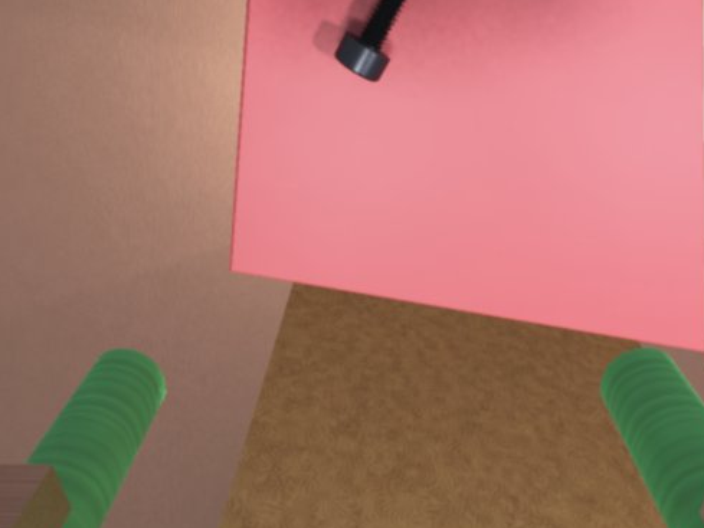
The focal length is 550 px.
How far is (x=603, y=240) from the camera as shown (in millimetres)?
286

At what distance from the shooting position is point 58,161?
118.4 cm

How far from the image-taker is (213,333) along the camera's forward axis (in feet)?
4.508

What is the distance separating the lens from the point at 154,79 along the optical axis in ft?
3.582

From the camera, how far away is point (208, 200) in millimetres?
1206

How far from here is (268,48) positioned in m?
0.252

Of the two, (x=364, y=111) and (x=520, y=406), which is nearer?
(x=364, y=111)

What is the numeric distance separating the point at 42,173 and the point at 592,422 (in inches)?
46.35

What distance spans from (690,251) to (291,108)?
22.2cm

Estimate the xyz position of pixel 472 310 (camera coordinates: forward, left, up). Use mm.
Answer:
(311, -70, -27)

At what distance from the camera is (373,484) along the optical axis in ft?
2.004

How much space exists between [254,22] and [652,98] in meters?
0.187

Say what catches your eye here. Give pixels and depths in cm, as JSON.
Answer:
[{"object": "bolt", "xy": [369, 45], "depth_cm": 23.2}]

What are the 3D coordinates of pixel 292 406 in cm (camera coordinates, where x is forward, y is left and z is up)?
(69.8, 7.5, -18.2)

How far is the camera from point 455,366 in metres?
0.827

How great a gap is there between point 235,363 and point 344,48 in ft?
4.165
